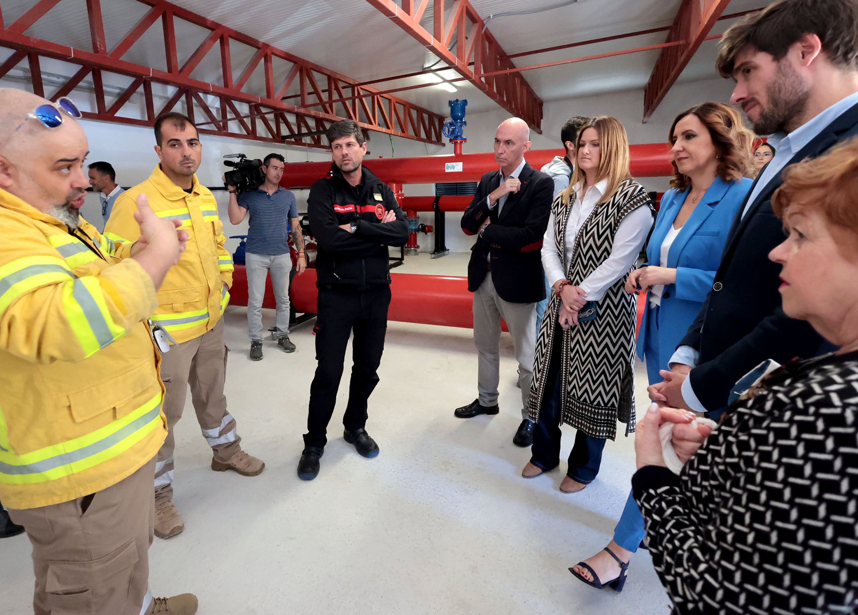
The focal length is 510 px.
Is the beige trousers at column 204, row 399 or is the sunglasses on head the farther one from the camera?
The beige trousers.
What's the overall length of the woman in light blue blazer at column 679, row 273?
171 centimeters.
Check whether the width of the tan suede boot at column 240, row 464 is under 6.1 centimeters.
No.
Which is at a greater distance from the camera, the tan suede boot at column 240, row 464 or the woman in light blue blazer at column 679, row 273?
The tan suede boot.
